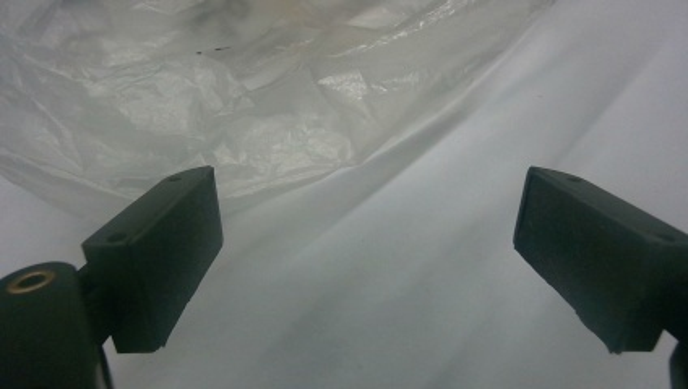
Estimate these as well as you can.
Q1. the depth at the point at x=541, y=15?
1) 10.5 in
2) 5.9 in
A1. 1

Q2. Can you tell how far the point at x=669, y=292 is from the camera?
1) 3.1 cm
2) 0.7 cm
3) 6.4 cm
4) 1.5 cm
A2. 3

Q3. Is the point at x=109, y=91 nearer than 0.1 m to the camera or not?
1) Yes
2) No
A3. 2

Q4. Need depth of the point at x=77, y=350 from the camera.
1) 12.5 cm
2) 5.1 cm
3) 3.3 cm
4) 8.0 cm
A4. 2

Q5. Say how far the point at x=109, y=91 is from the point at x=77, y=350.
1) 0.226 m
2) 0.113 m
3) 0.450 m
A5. 1

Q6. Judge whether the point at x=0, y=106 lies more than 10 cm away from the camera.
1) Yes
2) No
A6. 1

